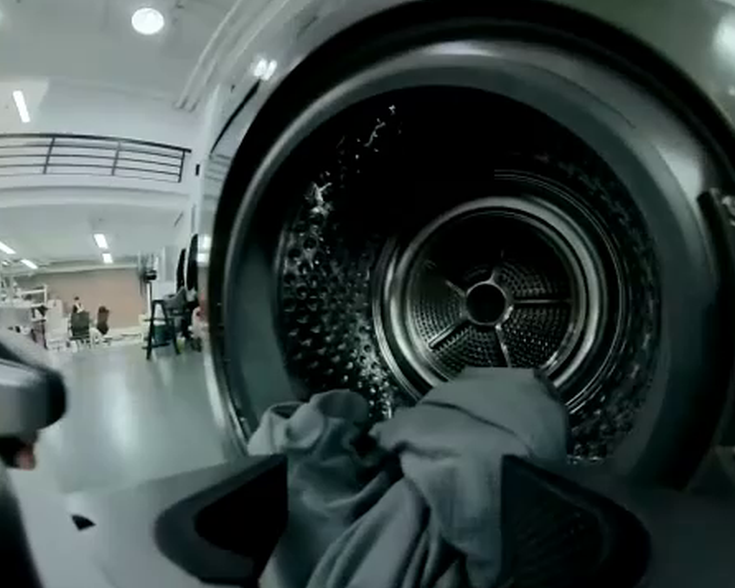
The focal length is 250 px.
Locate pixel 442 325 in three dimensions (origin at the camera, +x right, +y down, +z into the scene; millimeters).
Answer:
(188, 76, 601)

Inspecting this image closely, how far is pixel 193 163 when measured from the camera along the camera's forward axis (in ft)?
12.939

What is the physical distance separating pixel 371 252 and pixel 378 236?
4.4cm

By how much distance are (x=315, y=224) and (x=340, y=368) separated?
0.309 m

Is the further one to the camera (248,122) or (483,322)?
(483,322)

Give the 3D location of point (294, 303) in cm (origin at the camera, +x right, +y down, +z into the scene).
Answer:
(-14.6, 1.8, 48.8)

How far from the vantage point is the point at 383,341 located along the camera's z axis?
2.158 ft

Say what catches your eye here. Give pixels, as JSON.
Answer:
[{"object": "grey garment", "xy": [414, 527]}]

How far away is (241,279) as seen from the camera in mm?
290

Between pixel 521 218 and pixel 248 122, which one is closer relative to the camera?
pixel 248 122

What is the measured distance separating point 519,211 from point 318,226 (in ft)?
1.387

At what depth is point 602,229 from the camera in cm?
35.2

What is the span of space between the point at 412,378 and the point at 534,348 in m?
0.309

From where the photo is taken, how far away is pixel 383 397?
1.982ft

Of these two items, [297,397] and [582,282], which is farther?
[582,282]

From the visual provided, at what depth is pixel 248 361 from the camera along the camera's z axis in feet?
0.964

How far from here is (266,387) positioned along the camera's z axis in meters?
0.296

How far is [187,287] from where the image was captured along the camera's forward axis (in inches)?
102.90
